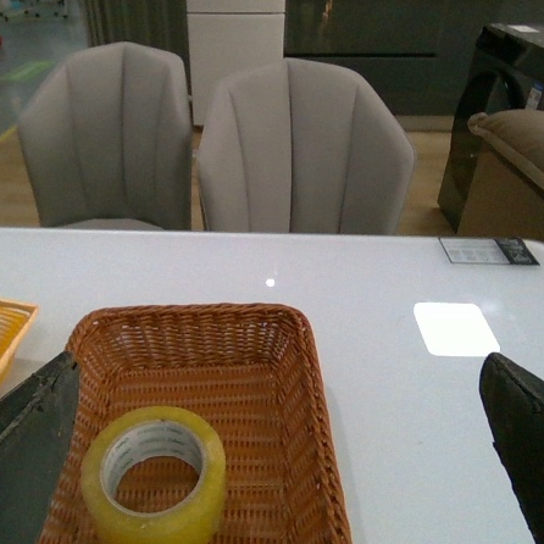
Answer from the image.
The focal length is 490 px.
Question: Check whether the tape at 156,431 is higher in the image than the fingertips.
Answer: no

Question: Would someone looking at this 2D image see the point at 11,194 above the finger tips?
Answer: yes

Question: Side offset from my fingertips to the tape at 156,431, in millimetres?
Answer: 79 left

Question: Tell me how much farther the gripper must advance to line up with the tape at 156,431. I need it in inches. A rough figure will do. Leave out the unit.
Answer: 8

